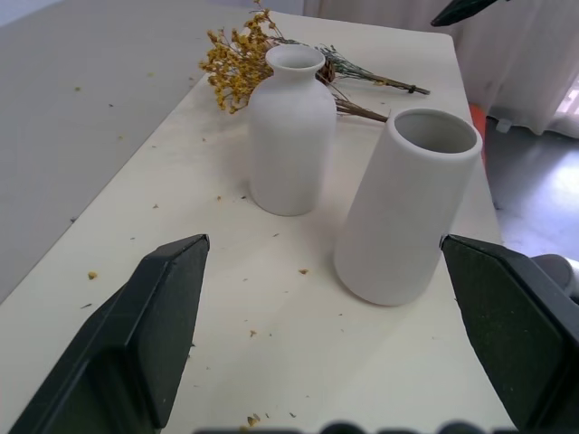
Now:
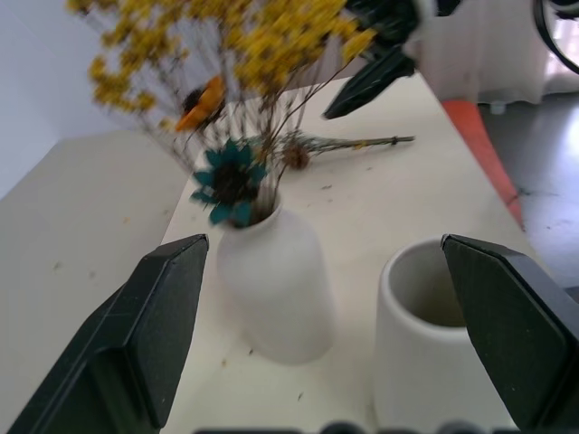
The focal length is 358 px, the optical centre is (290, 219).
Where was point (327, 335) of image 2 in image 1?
[312, 199]
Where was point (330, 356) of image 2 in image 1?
[308, 216]
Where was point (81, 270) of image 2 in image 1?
[99, 100]
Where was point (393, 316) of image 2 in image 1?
[391, 139]
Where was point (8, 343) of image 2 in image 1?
[20, 133]
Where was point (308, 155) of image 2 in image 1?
[335, 74]
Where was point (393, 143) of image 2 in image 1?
[410, 91]
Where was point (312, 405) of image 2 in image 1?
[284, 242]
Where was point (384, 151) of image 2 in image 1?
[400, 95]
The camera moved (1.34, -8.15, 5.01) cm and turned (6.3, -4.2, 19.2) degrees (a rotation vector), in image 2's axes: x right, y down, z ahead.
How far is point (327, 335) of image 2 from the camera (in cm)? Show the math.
Same point in image 1: (312, 199)
Lens distortion: small
Corrected for the turn = (312, 199) rotated by (-6.3, 4.2, -19.2) degrees = (337, 227)
Parallax in y = 227 − 335 = -108 px
Pixels from centre = 227 − 219 = 8 px
Depth = (focal length × move down − pixels from centre × move ahead) / parallax = (358 × (-8.15) − 8 × 5.01) / (-108) = (-2917.7 − 40.08) / (-108) = -2957.78 / (-108) = 27.4 cm
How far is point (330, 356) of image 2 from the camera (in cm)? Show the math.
Same point in image 1: (308, 216)
Lens distortion: small
Corrected for the turn = (308, 216) rotated by (-6.3, 4.2, -19.2) degrees = (339, 245)
Parallax in y = 245 − 356 = -111 px
Pixels from centre = 245 − 219 = 26 px
Depth = (focal length × move down − pixels from centre × move ahead) / parallax = (358 × (-8.15) − 26 × 5.01) / (-111) = (-2917.7 − 130.26) / (-111) = -3047.96 / (-111) = 27.5 cm
